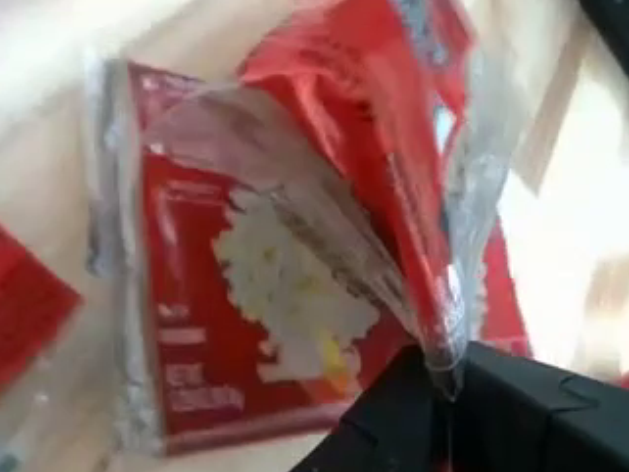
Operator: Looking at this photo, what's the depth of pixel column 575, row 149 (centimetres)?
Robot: roughly 36.9 cm
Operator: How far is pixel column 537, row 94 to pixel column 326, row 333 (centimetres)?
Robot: roughly 24.6 cm
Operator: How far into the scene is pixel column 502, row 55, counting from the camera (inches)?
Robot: roughly 13.8 in
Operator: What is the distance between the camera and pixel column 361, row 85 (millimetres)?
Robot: roughly 111 mm
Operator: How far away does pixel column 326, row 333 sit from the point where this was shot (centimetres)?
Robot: roughly 18.3 cm
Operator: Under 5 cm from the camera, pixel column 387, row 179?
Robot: no
